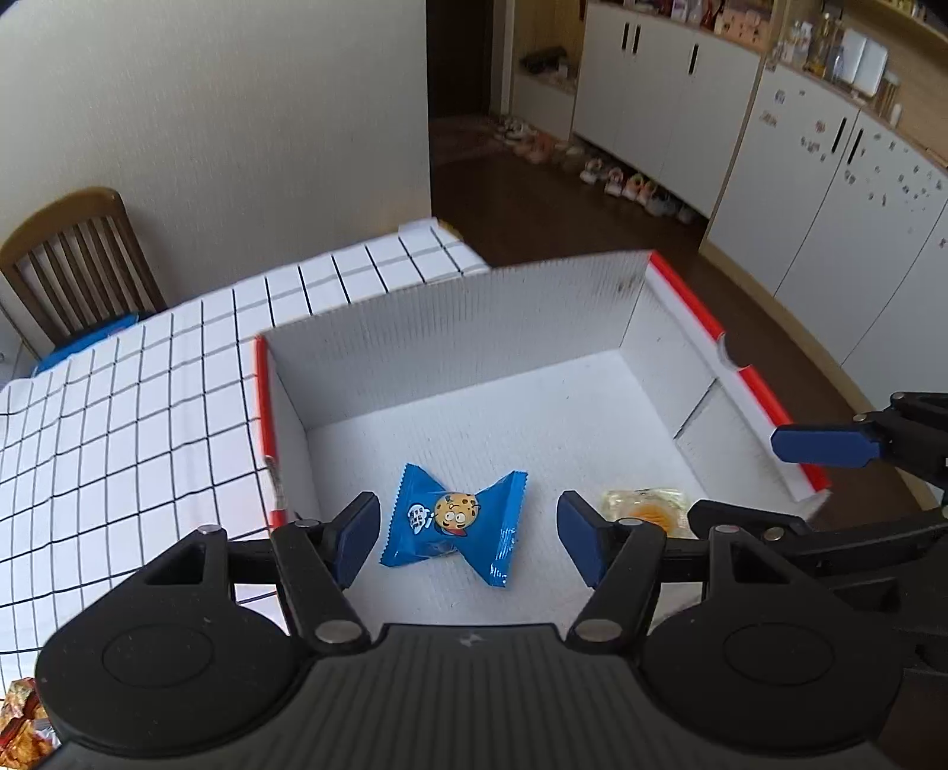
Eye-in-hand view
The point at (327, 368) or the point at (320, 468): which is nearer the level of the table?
point at (320, 468)
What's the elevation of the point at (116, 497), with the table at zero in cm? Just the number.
0.0
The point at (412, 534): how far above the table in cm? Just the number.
2.8
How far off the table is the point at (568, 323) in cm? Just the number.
5.0
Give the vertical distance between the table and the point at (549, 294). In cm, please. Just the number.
8.3
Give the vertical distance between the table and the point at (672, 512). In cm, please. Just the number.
3.8
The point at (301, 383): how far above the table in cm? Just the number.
5.8
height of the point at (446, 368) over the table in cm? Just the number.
3.2
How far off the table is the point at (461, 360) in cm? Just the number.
3.6
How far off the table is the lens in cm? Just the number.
28.6
